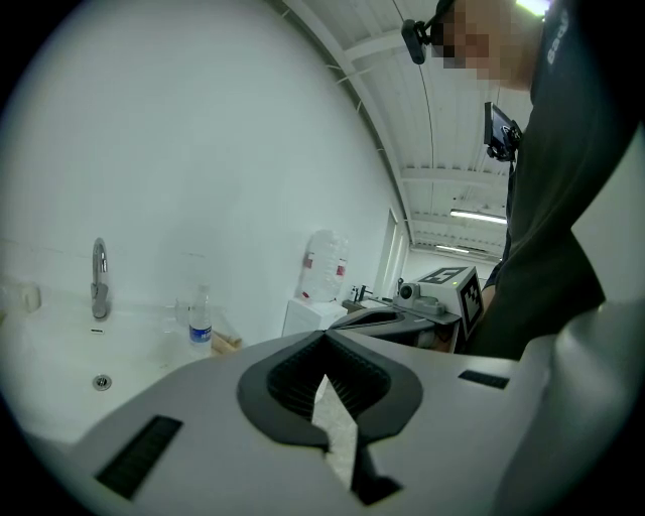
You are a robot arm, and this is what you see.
Measure the straight-line distance from the spot at (416,195) to the spot at (425,282). Answer in cm. Format: JSON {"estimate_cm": 337.1}
Measure the straight-line distance from the spot at (275,182) to the spot at (212,225). Answer in cm. Format: JSON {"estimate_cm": 38.8}
Measure the straight-line distance from the spot at (413,195) to the spot at (244,133). Answer in cm. Format: JSON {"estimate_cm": 320.4}
